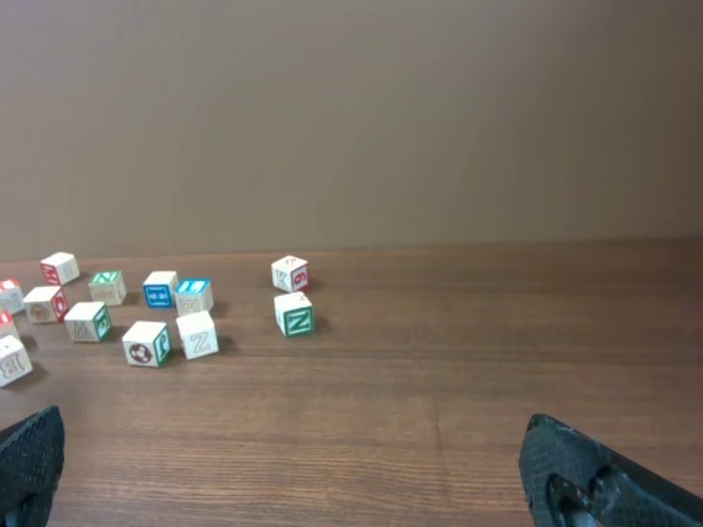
Report fingertip-to-red-faced cube at (289, 270) range. [inches] Answer: 16.9 inches.
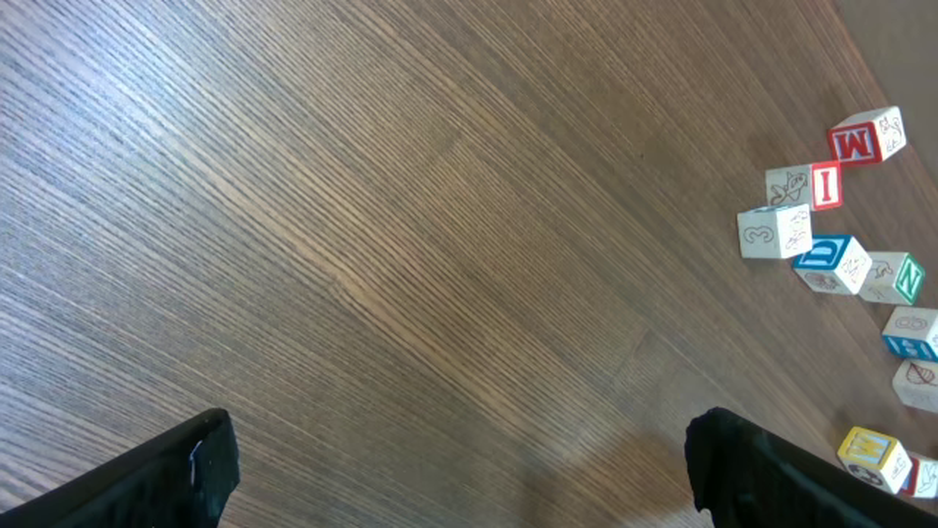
Report fingertip-to-red-faced cube at (868, 138) range. [inches] Answer: 15.0 inches.
